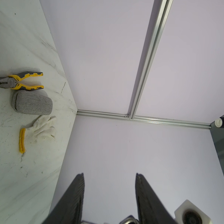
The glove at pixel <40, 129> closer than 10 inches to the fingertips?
no
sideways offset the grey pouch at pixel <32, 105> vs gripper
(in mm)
It comes to 216 millimeters to the left.
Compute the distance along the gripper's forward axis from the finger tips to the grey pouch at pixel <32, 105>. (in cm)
About 26.1 centimeters, forward only.
